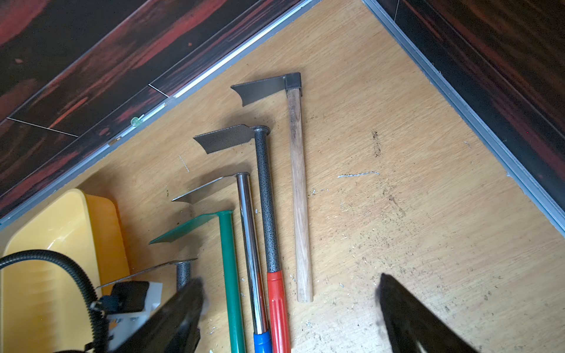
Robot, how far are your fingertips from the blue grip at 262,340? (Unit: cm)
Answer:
27.3 cm
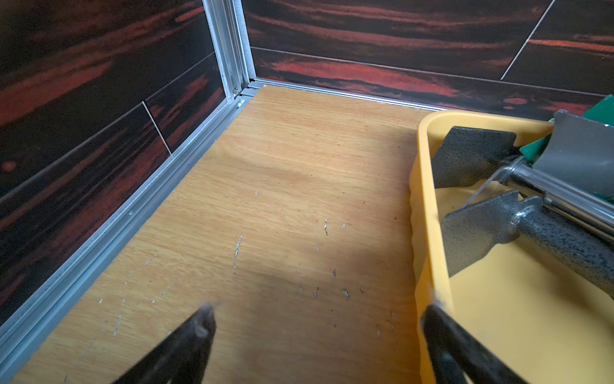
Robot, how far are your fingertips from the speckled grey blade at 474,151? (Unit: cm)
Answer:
21.1 cm
